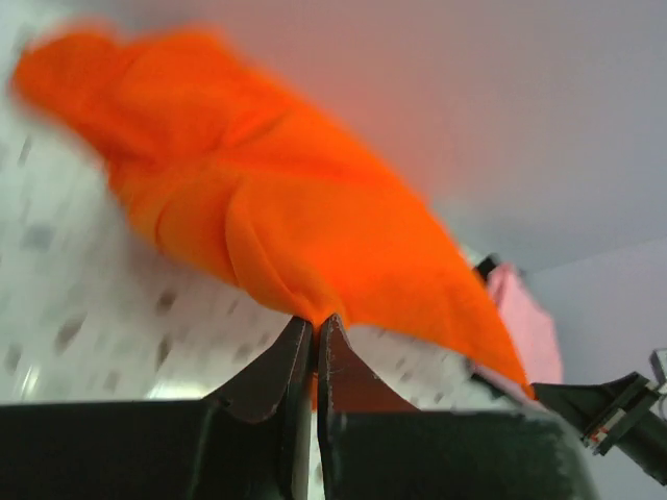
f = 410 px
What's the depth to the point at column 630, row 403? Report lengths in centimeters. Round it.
45
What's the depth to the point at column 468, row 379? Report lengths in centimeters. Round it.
67
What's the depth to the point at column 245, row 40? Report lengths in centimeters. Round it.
42
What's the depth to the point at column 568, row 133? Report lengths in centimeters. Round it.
53
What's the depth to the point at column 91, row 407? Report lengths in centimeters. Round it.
3
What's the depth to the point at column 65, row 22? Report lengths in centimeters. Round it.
40
